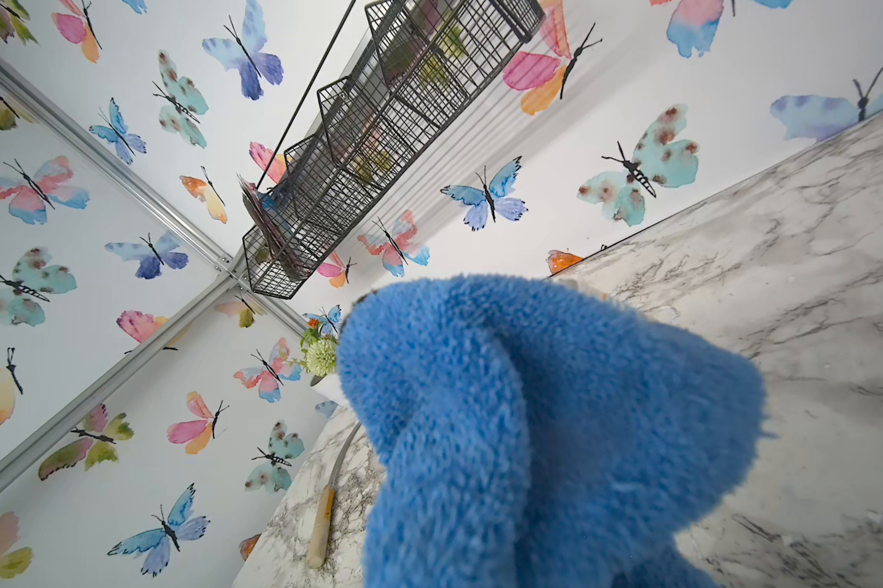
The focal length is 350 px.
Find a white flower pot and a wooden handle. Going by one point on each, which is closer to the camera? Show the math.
White flower pot: at (328, 387), depth ≈ 68.2 cm
Wooden handle: at (321, 528), depth ≈ 51.5 cm
Depths: 51.5 < 68.2
Closer to the camera: wooden handle
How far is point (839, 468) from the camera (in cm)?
19.4
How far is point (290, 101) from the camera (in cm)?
56.3
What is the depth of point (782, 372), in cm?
24.5
